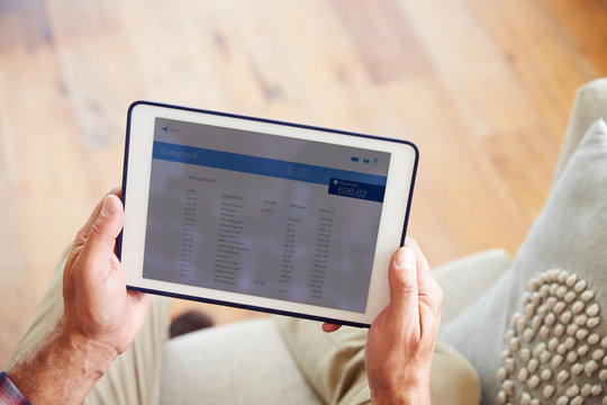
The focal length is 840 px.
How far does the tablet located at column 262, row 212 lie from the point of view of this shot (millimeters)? 581 mm.
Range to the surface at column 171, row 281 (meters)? I'd say 0.598 m.
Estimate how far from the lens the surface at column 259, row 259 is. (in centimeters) It's about 59.0 cm away.
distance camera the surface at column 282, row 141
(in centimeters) Around 56.9 cm.
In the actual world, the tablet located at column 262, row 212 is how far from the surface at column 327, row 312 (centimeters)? About 8.5 cm, straight-line.
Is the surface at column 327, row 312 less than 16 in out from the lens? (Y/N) N
